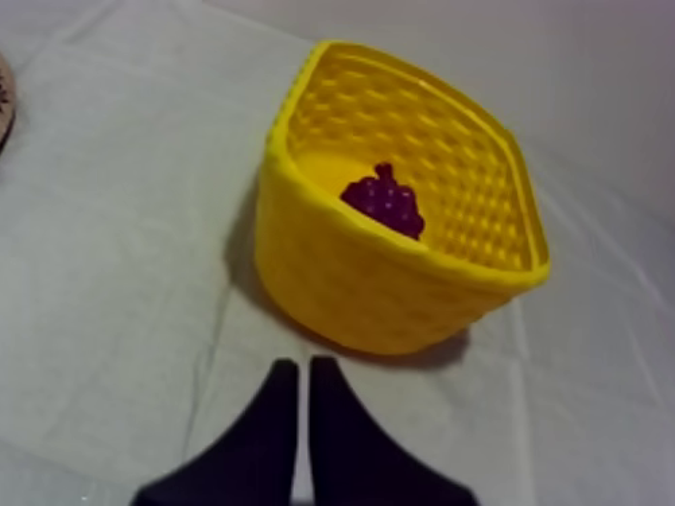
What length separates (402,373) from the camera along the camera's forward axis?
0.328 metres

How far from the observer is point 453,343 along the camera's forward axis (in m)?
0.363

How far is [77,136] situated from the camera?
1.135 ft

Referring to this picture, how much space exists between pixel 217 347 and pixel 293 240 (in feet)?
0.257

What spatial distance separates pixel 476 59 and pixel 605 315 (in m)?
0.340

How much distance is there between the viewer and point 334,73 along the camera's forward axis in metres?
0.375

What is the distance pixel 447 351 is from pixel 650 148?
20.60 inches

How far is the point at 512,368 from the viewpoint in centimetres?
37.0

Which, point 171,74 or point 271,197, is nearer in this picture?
point 271,197

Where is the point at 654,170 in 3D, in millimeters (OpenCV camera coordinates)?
(472, -123, 671)

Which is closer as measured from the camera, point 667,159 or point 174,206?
point 174,206

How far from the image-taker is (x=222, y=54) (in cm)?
49.2

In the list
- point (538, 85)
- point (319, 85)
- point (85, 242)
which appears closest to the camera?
point (85, 242)

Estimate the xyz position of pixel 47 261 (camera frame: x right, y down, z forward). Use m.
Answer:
(-0.170, 0.005, 0.275)

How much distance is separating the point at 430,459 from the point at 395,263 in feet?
0.424

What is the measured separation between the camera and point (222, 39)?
1.682ft

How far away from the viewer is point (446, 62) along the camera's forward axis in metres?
0.604

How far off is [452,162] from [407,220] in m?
0.093

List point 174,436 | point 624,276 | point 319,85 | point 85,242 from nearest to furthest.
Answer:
point 174,436
point 85,242
point 319,85
point 624,276

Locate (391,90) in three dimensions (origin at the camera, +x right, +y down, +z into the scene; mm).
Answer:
(43, -128, 398)

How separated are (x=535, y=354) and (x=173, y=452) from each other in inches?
11.17

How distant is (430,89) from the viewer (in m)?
0.397

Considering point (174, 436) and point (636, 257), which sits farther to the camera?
point (636, 257)
